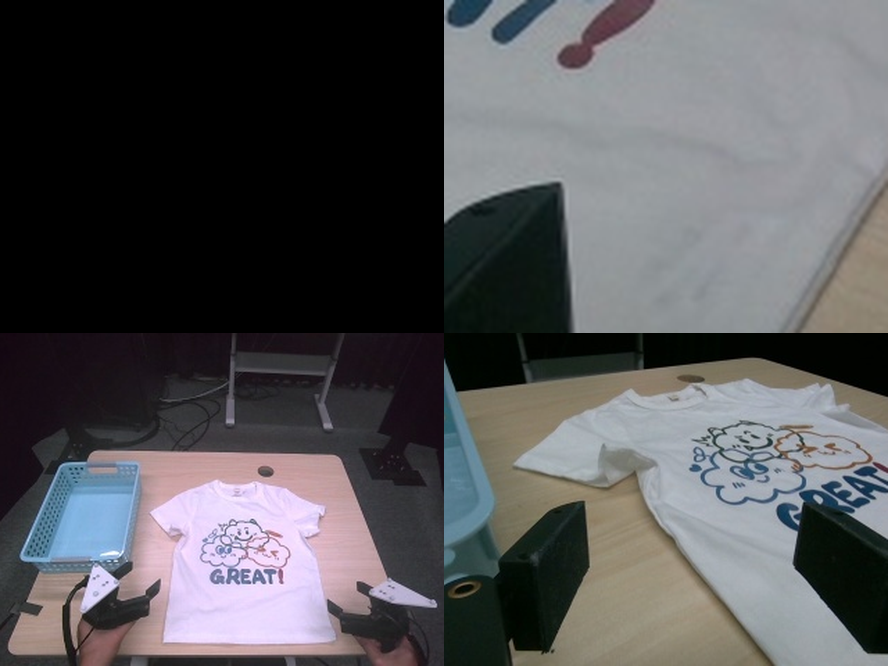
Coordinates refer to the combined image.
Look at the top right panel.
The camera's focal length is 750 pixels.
Which is farther out, the spot at pixel [600, 180] or the spot at pixel [807, 297]? The spot at pixel [600, 180]
Can you tell how far the spot at pixel [838, 252] is from the camera? 15.3 cm
which of the spot at pixel [793, 200] and the spot at pixel [511, 320] does the camera see from farther away The spot at pixel [793, 200]
What's the z-distance of the spot at pixel [476, 25] from the camera? 22.2 cm
Q: distance between the spot at pixel [838, 252] and the spot at pixel [600, 180]? 5.8 cm
How far into the scene is the spot at pixel [490, 132], counting from the camera? 19.4 cm
